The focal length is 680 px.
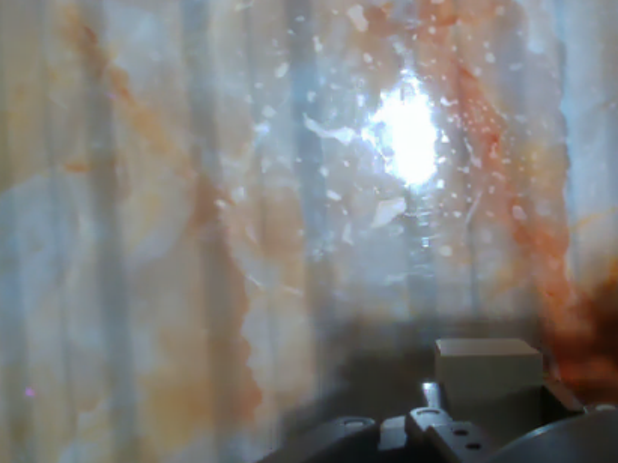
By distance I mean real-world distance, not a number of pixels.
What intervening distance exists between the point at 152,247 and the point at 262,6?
0.379ft

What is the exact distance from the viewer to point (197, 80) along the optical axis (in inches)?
12.01

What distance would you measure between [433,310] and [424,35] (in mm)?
121

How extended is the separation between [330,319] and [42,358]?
0.13 m

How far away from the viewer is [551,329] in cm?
29.1

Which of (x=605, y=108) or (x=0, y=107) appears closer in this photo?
(x=605, y=108)

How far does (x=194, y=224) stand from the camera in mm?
305

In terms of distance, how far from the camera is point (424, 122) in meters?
0.30

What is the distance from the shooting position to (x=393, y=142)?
0.30 meters

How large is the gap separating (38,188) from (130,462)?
126mm

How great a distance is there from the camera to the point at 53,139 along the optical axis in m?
0.31

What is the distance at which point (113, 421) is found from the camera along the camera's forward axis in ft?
1.01

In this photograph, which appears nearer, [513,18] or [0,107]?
[513,18]

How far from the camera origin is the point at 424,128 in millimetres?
296

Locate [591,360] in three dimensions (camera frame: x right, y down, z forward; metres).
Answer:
(0.125, 0.057, 0.289)

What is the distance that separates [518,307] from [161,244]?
0.16m

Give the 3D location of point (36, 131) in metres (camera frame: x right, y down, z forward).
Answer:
(-0.118, -0.043, 0.312)

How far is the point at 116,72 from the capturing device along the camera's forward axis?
309mm

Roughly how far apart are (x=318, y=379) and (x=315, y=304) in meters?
0.03

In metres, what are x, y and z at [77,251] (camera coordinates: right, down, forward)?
(-0.100, 0.009, 0.310)
